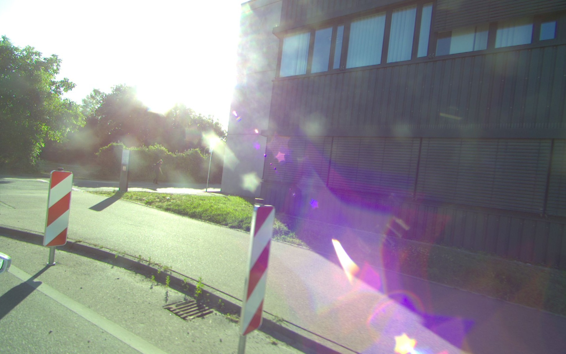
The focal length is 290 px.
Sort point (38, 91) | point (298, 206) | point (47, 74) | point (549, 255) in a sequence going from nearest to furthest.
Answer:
point (549, 255)
point (298, 206)
point (38, 91)
point (47, 74)

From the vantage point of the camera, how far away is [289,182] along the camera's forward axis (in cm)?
972

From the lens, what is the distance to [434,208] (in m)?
7.24

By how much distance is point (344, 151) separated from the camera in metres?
8.63

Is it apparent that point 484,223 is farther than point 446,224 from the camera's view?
No

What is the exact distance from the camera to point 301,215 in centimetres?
943

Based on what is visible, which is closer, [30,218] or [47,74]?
[30,218]

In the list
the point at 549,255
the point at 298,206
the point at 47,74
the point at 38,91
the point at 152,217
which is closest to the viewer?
the point at 549,255

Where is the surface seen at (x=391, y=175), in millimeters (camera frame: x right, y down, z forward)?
(2879, -246, 7802)

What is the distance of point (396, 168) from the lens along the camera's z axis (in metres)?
7.72

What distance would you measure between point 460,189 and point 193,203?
798 centimetres

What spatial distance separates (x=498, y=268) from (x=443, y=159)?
2.66 meters

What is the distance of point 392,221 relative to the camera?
25.7 feet

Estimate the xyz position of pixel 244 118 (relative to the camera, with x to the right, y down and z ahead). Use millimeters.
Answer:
(-2395, -3815, 17327)

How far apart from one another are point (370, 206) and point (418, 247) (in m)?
1.85

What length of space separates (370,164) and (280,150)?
3.20 meters

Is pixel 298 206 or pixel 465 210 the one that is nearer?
pixel 465 210

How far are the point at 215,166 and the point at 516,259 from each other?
27.3m

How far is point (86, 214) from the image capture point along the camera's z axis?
7641 mm

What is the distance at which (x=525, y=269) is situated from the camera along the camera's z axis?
5564mm

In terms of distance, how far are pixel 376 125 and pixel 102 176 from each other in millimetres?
20412

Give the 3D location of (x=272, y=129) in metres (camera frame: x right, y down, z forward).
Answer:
(-0.42, -1.86, 10.26)

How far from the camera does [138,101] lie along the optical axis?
56869 mm
